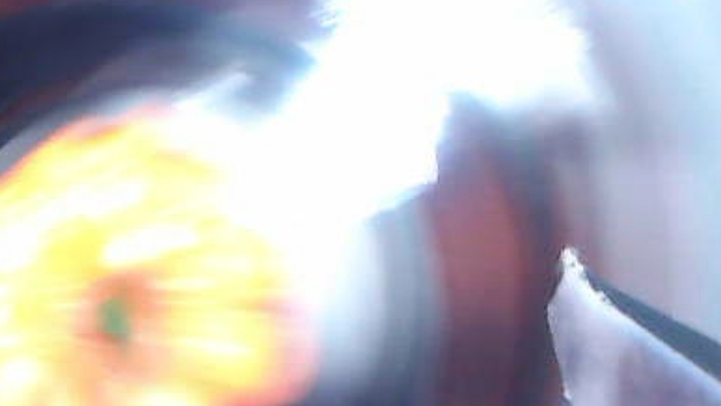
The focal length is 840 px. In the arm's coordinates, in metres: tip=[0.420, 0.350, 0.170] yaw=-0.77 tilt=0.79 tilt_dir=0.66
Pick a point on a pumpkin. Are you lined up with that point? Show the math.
Pumpkin: pixel (125, 300)
Going straight down, the gripper lands at: (227, 330)
Gap right in the image: about -0.021 m
Gap up in the image: about 0.005 m
Image right, in the arm's axes = (cos(yaw), sin(yaw)) = (cos(-0.77), sin(-0.77)) = (0.718, -0.696)
Image up, in the arm's axes = (-sin(yaw), cos(yaw)) = (0.696, 0.718)
Move = gap right * image right + gap up * image up = -0.021 * (0.718, -0.696) + 0.005 * (0.696, 0.718) = (-0.012, 0.018) m
Target = tip + move = (0.420, 0.350) + (-0.012, 0.018) = (0.408, 0.368) m
Distance to move = sqrt((-0.012)^2 + 0.018^2) = 0.022 m
Lined up (within 0.02 m)? 0.022 >= 0.02, so no
